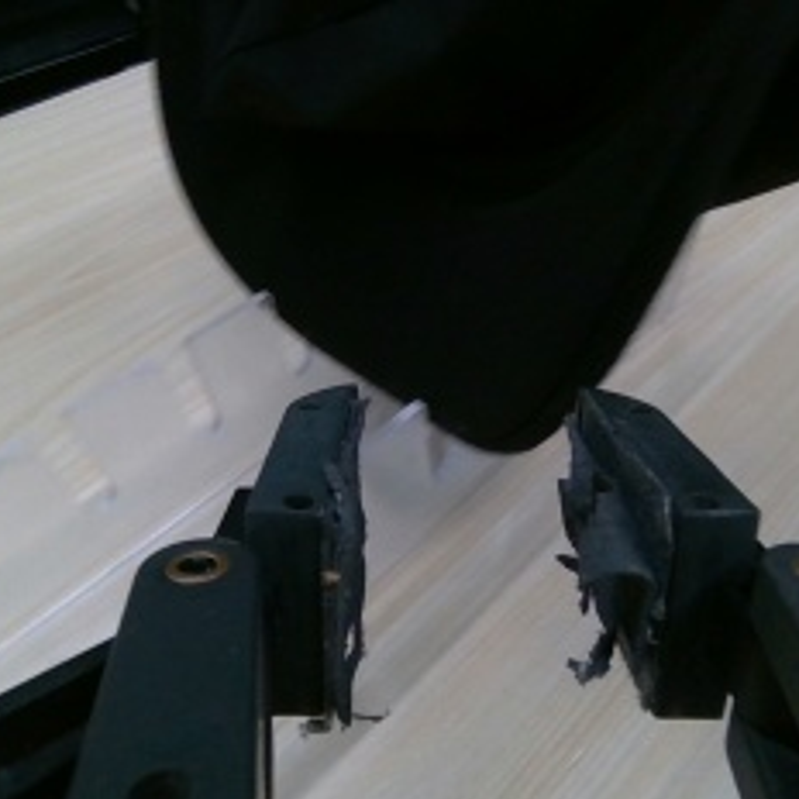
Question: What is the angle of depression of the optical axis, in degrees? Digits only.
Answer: 48

